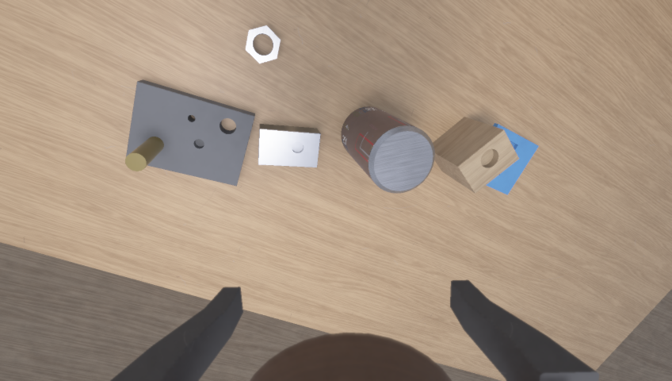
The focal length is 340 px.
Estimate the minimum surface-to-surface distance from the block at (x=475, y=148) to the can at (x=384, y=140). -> 2.1 inches
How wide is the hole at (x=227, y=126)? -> 0.7 inches
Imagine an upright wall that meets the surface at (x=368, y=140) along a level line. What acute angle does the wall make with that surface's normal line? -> 90°
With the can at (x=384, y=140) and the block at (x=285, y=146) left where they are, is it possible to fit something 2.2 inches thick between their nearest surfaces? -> no
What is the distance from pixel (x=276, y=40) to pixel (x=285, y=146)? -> 4.3 inches
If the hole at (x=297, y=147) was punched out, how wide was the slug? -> 0.5 inches
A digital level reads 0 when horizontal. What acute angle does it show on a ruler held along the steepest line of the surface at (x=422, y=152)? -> 0°
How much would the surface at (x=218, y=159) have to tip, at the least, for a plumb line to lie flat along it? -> 90°
